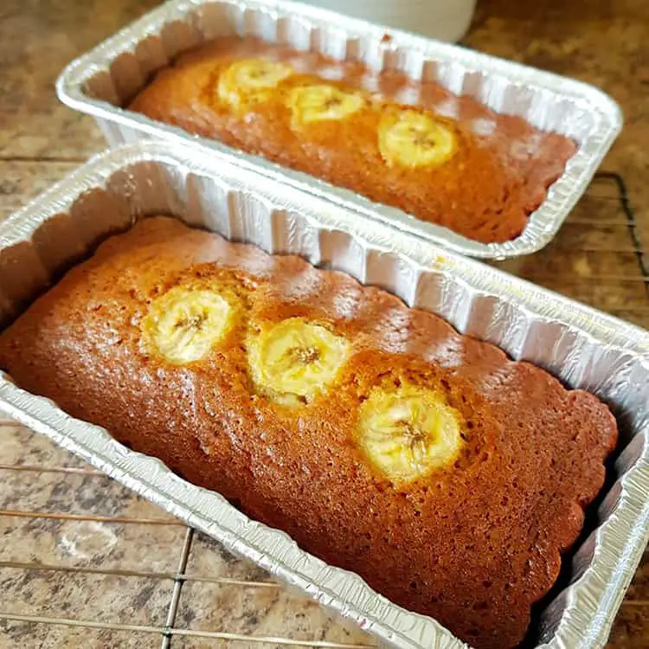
Question: How wide should I open the fingers to get around the banana slice at (408, 432)? A rough figure will do.
Answer: 0.03m.

Question: How long is the banana bread loaf at (364, 134) physically?
(A) 0.69m
(B) 0.16m
(C) 0.34m
Answer: B

Question: Camera distance of the banana slice at (408, 432)?
(A) 0.34m
(B) 0.16m
Answer: A

